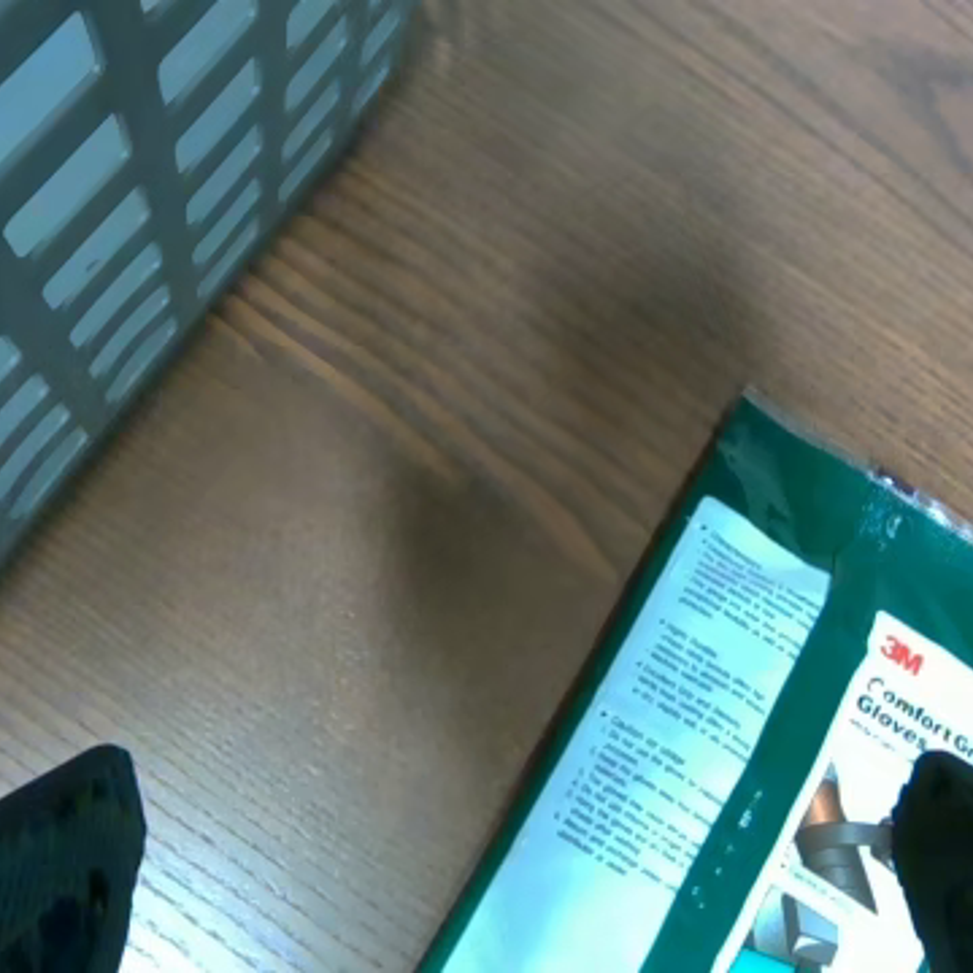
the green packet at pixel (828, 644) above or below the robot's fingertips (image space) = Above.
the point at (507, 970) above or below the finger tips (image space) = Below.
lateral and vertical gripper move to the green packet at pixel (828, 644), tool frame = Right 10 cm, down 10 cm.
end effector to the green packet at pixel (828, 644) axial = 16 cm.
